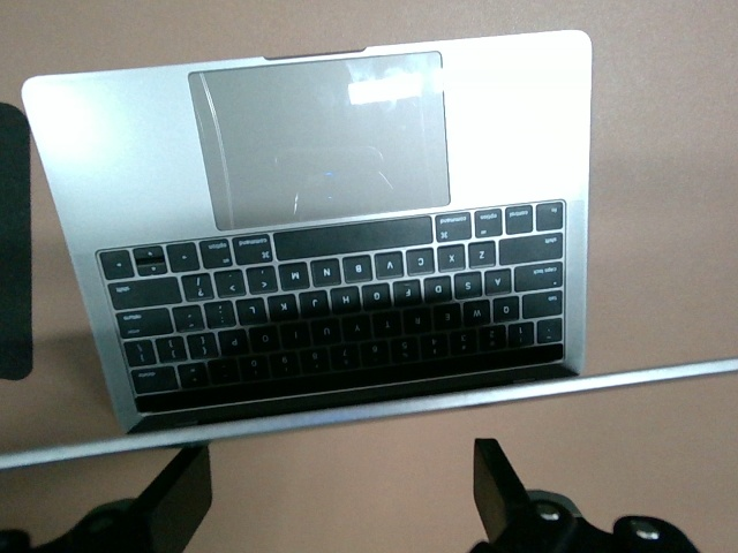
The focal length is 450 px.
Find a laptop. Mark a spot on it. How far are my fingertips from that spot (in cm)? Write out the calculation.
Where the fingertips would meet: at (344, 450), depth ≈ 16.4 cm
Laptop: at (331, 230), depth ≈ 25.9 cm
Forward = object depth − fingertip depth = 25.9 − 16.4 = 9.5 cm
Right of the fingertips ≈ -1.3 cm
Down from the fingertips ≈ -9.1 cm
Straight-line distance = √(forward² + right² + down²) = √(9.5² + (-1.3)² + (-9.1)²) = 13.2 cm
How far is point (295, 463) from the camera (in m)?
0.30
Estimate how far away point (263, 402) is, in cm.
28.4
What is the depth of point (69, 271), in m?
0.26
